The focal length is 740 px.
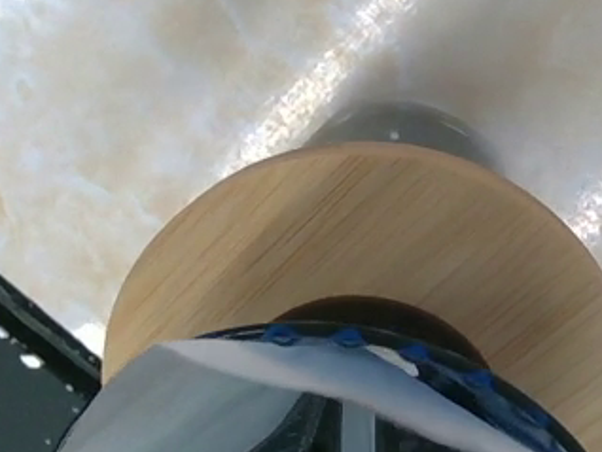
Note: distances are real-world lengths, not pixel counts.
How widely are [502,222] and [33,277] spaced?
24.8 cm

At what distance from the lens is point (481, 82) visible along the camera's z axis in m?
0.271

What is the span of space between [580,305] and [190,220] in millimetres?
81

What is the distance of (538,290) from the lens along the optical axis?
5.64 inches

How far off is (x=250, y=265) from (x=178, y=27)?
160mm

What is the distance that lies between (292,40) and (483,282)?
0.529ft

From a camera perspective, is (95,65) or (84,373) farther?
(84,373)

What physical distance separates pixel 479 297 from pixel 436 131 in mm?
143

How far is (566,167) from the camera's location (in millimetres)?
273

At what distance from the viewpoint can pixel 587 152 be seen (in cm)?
27.0

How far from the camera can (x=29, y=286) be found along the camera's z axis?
0.336 meters

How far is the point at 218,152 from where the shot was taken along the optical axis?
299 mm

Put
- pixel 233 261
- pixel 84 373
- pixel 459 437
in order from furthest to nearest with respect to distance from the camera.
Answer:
1. pixel 84 373
2. pixel 233 261
3. pixel 459 437

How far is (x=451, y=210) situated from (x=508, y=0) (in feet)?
0.483

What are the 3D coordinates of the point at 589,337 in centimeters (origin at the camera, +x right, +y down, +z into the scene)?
(5.8, 2.2, 14.4)

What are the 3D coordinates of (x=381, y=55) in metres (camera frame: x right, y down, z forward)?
(0.030, -0.062, 0.275)

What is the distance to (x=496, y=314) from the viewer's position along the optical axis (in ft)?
0.480

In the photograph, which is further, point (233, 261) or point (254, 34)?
point (254, 34)

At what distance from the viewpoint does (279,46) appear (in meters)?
0.282

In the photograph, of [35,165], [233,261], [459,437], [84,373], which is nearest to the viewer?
[459,437]

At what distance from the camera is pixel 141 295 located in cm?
16.3

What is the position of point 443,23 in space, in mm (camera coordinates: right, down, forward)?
(51, -72, 267)

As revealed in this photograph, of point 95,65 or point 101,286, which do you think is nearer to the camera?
point 95,65
